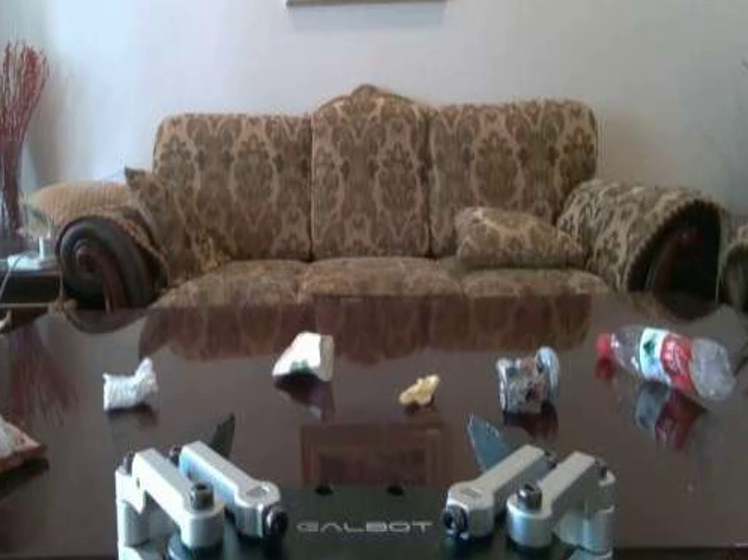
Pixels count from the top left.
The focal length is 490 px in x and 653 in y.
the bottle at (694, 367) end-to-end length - 21.9cm
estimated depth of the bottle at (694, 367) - 70.7cm
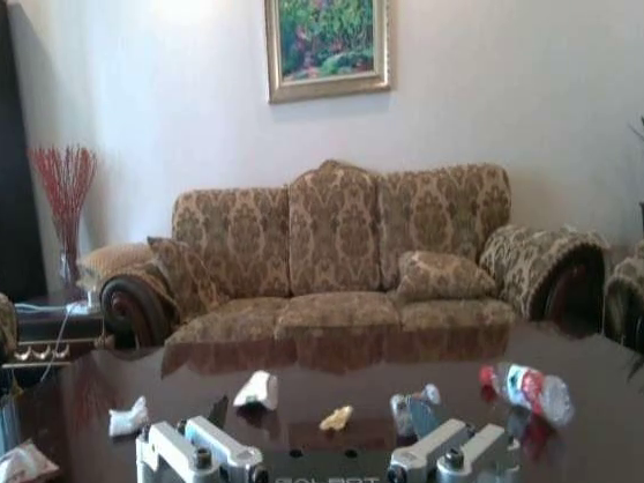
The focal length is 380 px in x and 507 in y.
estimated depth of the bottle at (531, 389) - 74.1cm
